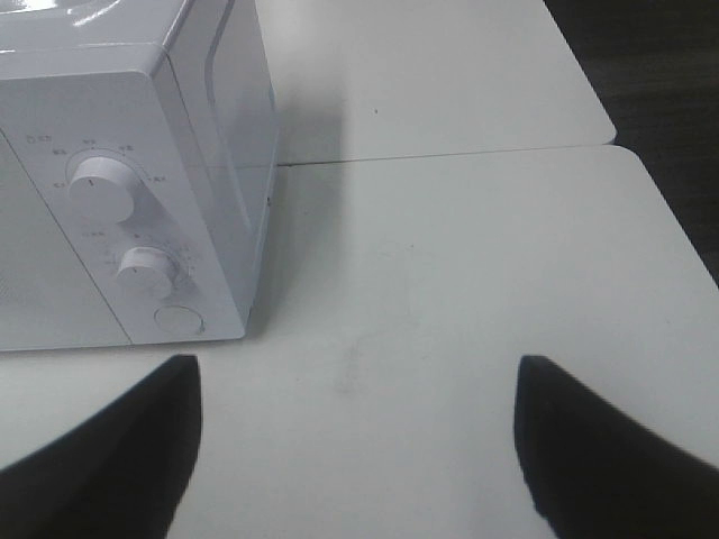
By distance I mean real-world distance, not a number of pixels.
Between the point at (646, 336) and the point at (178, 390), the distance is 17 inches.
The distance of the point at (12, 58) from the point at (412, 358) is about 13 inches.
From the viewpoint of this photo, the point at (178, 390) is 4 inches away.
